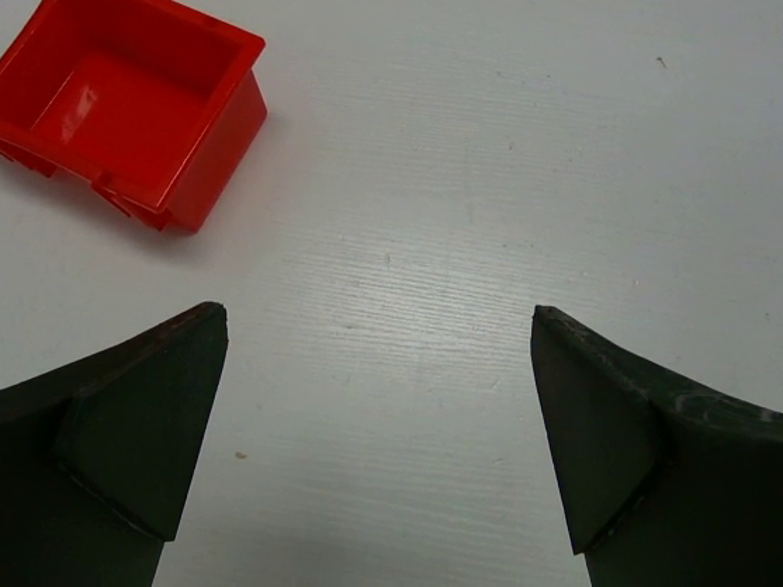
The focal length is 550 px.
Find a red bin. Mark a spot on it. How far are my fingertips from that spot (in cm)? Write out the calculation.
Where the fingertips would meet: at (375, 317), depth ~ 14.9 cm
Red bin: at (113, 110), depth ~ 39.1 cm
Forward = object depth - fingertip depth = 39.1 - 14.9 = 24.2 cm
Right of the fingertips ~ -19.6 cm
Down from the fingertips ~ -12.0 cm
Distance = sqrt(forward**2 + right**2 + down**2) = sqrt(24.2**2 + (-19.6)**2 + (-12.0)**2) = 33.4 cm
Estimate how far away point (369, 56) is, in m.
0.410
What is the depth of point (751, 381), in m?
0.353
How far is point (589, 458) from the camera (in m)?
0.103
